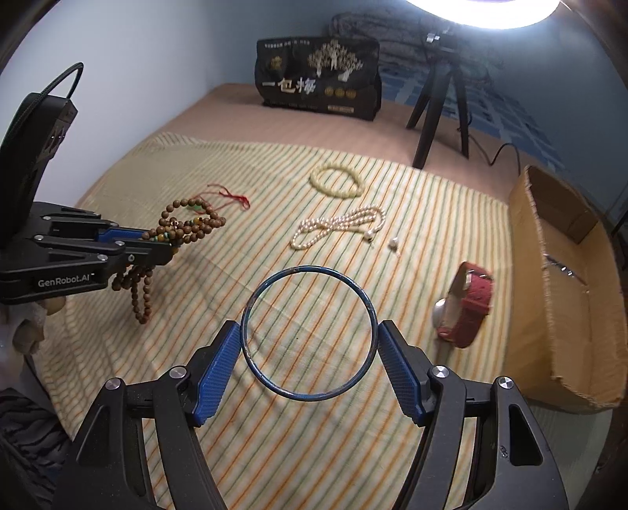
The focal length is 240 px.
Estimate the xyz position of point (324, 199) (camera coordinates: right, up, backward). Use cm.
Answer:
(1.5, 6.2, -23.9)

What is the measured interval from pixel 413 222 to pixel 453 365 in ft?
0.448

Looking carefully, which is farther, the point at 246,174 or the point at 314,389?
the point at 246,174

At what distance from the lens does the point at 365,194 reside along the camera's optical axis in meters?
0.241

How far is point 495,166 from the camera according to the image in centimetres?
28.1

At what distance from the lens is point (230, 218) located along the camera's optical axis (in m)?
0.232

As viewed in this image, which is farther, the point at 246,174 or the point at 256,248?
the point at 246,174

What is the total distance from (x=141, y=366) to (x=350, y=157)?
31.5 centimetres

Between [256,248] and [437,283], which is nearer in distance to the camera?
[437,283]

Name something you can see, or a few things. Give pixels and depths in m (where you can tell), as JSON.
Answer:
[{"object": "open cardboard box", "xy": [569, 283]}, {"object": "thin blue bangle", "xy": [251, 298]}, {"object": "red-strapped watch", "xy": [471, 306], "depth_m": 0.115}, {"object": "black printed bag", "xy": [318, 75], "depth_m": 0.320}, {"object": "black tripod", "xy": [437, 109], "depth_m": 0.226}]

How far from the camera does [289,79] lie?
0.342 meters

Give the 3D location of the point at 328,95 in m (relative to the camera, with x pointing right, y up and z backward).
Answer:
(0.033, 0.277, -0.335)

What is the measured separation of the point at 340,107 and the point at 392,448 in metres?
0.447

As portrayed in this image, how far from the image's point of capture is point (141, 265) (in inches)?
5.08

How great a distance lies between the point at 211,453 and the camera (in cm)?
11.7

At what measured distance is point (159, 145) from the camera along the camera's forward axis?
35.0 centimetres

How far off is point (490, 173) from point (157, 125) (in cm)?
66.1

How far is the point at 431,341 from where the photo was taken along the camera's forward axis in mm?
153
